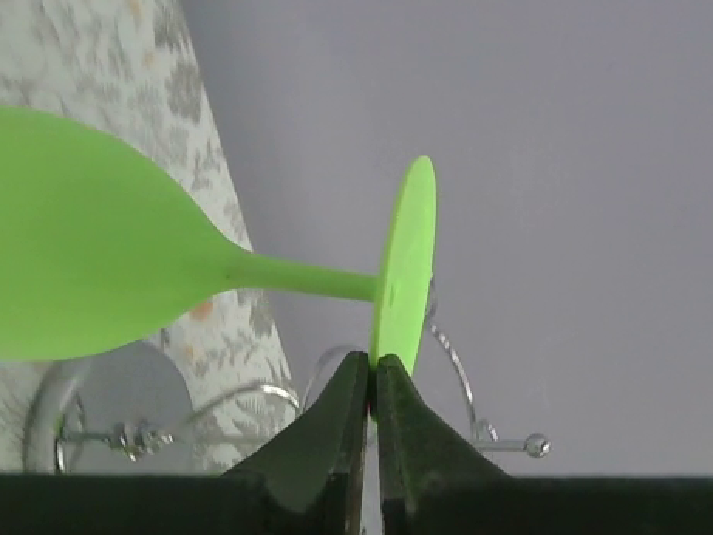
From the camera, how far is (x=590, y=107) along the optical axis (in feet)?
1.84

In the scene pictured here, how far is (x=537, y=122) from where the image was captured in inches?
22.94

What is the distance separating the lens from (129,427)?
442 millimetres

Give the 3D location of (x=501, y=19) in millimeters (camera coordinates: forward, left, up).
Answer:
(561, -136, 232)

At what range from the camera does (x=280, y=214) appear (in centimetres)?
70.8

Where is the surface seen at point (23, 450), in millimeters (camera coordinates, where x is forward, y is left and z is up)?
(383, 210, -116)

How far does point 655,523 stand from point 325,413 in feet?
0.24

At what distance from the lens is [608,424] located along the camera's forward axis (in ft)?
2.19

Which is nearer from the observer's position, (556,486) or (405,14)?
(556,486)

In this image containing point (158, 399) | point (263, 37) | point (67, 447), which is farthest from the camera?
point (263, 37)

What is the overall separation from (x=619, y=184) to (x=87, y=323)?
53.3 centimetres

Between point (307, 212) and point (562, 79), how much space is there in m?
0.31

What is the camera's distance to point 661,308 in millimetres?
604

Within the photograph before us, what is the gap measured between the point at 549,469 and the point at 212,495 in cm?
76.0

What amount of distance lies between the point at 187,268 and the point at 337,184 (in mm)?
508

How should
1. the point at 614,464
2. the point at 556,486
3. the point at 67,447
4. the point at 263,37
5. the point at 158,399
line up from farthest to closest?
the point at 614,464 → the point at 263,37 → the point at 158,399 → the point at 67,447 → the point at 556,486

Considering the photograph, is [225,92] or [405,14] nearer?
[405,14]

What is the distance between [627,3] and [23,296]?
1.777 feet

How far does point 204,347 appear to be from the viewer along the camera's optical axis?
0.56 meters

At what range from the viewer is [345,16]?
1.989 ft

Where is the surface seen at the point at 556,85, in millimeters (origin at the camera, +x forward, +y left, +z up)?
(565, -189, 172)

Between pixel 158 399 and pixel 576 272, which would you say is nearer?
pixel 158 399

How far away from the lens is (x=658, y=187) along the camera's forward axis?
22.30 inches
